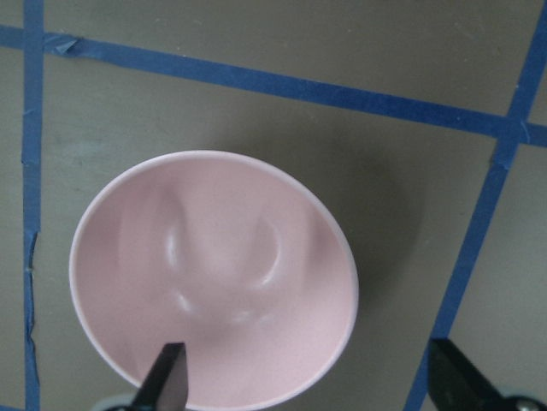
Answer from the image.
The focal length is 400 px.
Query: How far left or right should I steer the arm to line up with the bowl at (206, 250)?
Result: About 5.0 cm left.
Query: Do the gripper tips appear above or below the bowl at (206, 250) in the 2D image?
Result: The gripper tips appear below the bowl at (206, 250) in the 2D image.
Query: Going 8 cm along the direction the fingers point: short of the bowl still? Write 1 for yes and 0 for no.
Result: 0
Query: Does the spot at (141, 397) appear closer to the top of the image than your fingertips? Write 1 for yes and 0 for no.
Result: 0.
